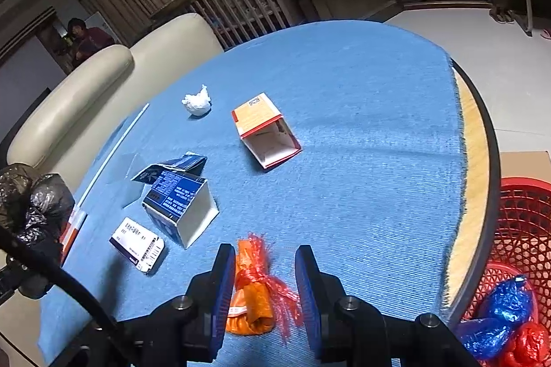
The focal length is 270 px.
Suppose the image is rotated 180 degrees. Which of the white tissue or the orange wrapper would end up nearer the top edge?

The orange wrapper.

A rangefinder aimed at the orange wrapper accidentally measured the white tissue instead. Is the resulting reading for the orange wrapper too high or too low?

Too high.

